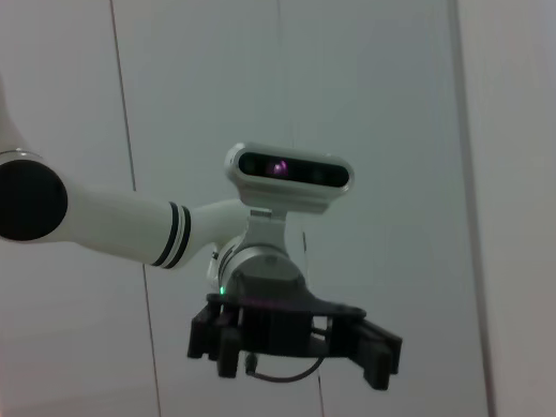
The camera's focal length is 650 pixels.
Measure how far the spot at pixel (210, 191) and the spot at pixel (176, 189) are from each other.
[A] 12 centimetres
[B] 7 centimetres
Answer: B
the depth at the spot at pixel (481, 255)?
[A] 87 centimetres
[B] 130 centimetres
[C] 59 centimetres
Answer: B
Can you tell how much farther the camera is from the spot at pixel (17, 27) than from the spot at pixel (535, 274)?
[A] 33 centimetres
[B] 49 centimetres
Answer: A
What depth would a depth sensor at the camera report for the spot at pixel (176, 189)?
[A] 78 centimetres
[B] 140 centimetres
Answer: B
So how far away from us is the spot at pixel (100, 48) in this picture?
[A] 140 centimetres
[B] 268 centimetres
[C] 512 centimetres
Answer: A
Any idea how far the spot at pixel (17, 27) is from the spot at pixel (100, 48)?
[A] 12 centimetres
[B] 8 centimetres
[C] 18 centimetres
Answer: C
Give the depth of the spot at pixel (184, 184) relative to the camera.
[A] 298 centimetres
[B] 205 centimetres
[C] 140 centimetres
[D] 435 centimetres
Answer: C
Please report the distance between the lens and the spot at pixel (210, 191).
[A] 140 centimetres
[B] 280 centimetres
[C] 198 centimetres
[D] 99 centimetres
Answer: A
